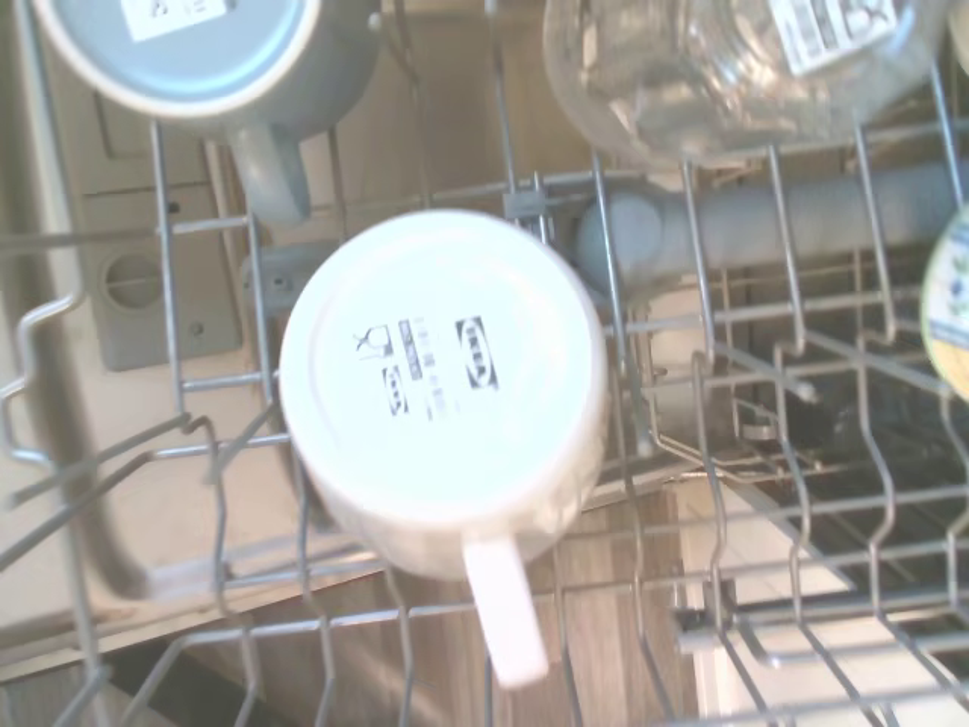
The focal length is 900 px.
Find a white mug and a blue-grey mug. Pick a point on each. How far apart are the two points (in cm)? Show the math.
White mug: pixel (447, 386), depth ≈ 23.4 cm
Blue-grey mug: pixel (199, 55), depth ≈ 24.1 cm
Offset across the image ≈ 10.9 cm
Depth offset = 24.1 - 23.4 = 0.7 cm
Straight-line distance = √(offset across the image² + depth offset²) = √(10.9² + 0.7²) = 10.9 cm
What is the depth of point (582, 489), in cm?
26.6
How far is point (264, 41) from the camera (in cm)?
24.0
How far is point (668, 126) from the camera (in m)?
0.265
